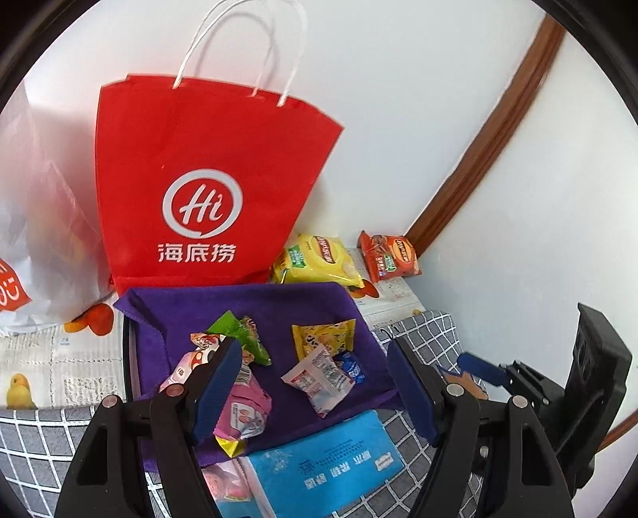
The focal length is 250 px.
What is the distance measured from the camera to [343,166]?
0.393 meters

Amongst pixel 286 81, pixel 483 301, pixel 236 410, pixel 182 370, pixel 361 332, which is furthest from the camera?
pixel 483 301

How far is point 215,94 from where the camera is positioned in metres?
0.142

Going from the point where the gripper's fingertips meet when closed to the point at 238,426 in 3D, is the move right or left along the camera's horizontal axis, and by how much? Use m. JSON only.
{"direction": "left", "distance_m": 0.057}

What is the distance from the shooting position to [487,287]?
511 mm

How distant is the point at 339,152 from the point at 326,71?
0.475ft

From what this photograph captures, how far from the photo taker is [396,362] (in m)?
0.101

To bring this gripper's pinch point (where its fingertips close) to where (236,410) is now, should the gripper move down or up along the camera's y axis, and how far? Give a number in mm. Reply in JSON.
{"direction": "down", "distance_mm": 69}

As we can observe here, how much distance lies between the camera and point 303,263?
403mm

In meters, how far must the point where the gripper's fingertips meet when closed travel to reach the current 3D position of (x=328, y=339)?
0.188

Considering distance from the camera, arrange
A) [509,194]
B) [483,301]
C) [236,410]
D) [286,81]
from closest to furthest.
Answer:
[236,410] < [286,81] < [509,194] < [483,301]

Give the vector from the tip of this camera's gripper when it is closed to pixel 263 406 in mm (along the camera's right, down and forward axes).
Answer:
(-46, 82, 66)

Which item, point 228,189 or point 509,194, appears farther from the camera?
point 509,194

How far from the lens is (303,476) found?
6.53 inches

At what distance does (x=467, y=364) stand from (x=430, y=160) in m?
0.453

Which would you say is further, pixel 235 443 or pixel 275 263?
pixel 275 263

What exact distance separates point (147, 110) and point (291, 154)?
0.142 metres

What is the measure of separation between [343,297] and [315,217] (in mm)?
167

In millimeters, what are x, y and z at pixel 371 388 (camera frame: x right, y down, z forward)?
(82, 160, 322)

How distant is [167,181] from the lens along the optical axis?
0.598 feet

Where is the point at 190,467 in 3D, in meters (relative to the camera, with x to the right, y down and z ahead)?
(-0.031, 0.047, 0.041)

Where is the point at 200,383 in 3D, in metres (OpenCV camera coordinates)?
(-0.040, 0.038, 0.075)

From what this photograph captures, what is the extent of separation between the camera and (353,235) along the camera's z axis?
1.856ft

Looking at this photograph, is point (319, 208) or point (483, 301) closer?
point (319, 208)

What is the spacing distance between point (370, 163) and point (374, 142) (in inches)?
1.78

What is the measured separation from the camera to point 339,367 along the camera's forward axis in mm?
319

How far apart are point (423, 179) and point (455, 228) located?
17.5 centimetres
